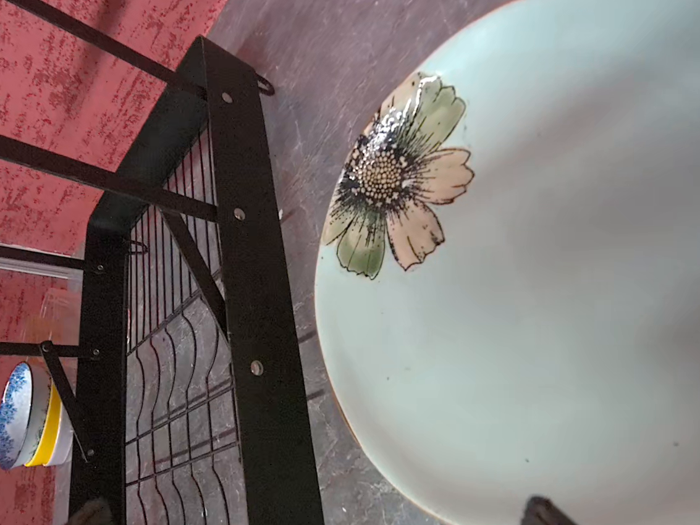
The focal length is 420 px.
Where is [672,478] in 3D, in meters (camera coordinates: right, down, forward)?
(0.097, 0.062, 0.133)

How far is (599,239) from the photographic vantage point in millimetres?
168

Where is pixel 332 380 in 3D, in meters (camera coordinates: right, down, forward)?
(-0.010, 0.058, 0.214)

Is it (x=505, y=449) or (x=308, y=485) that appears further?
(x=308, y=485)

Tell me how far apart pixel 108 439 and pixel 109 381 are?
53mm

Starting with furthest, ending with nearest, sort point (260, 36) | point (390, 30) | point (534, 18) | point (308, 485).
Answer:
point (260, 36) → point (390, 30) → point (308, 485) → point (534, 18)

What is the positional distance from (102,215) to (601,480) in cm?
50.2

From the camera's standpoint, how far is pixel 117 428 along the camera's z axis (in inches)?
15.07

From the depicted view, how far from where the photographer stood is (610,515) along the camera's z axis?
0.136 meters

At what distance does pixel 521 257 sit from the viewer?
182mm

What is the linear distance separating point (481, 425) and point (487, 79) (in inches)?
5.65

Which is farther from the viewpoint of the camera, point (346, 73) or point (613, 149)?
point (346, 73)

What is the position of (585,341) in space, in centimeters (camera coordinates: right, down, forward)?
(8.7, 2.8, 16.5)

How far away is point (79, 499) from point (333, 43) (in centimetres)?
41.7

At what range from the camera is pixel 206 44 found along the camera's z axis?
31.6cm

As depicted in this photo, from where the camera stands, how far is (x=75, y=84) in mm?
527

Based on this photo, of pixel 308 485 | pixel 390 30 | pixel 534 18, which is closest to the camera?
pixel 534 18

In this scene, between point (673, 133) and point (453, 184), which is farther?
point (453, 184)

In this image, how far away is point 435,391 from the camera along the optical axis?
19.5 cm

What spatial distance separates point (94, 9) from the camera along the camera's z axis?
1.514 feet

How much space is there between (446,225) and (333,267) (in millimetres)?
66

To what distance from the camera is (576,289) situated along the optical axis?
0.171 metres

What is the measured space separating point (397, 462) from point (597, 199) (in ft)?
0.421
